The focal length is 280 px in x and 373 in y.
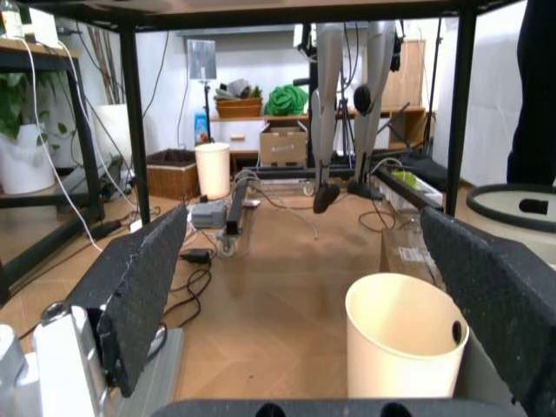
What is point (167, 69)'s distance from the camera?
2.567m

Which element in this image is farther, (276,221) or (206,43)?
(206,43)

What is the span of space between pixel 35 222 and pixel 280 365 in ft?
5.980

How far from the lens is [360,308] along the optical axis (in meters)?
0.655

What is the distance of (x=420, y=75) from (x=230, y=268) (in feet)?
6.742

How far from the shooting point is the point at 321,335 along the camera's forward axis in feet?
2.978

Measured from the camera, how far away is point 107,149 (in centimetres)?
223.2

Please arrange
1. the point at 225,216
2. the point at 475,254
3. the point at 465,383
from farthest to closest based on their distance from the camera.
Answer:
the point at 225,216, the point at 465,383, the point at 475,254

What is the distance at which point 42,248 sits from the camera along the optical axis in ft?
4.246

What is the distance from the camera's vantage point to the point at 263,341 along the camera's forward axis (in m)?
0.895

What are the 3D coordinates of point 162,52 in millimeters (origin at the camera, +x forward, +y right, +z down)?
(2544, -1041, -1069)

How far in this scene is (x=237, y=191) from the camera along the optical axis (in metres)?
1.627

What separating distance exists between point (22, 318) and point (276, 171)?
152.2 centimetres

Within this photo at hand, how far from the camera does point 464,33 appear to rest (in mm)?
925

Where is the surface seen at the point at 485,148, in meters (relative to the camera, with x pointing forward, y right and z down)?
(1.762, 1.311, -0.284)

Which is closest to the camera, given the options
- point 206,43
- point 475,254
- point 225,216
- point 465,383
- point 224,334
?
point 475,254

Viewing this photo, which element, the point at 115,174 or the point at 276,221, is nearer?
the point at 276,221

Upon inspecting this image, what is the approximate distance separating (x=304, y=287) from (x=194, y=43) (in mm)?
1590

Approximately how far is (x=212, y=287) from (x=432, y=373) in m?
0.860

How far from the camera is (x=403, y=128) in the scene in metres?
2.506

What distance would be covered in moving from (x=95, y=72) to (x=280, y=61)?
174.1 cm

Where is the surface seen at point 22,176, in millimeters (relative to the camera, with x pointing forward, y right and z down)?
(2221, -2044, -194)

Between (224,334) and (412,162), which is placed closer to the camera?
(224,334)
